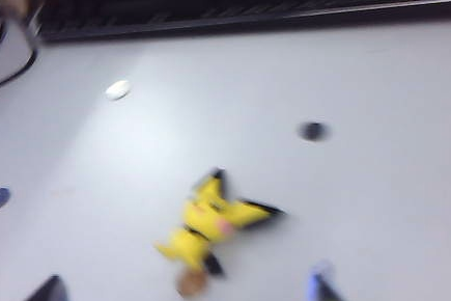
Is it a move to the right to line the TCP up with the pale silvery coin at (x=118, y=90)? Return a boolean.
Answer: False
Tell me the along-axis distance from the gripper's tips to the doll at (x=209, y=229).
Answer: 14.5 centimeters in the pointing direction.
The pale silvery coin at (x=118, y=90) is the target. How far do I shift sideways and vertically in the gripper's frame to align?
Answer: It's 9.8 centimeters to the left and 13.5 centimeters down.
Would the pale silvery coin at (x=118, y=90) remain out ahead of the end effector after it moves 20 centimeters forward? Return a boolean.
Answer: True
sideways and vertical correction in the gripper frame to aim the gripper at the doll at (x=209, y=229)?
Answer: The in-plane displacement from the gripper axis to the doll at (x=209, y=229) amounts to 0.7 centimeters to the left and 14.3 centimeters down.
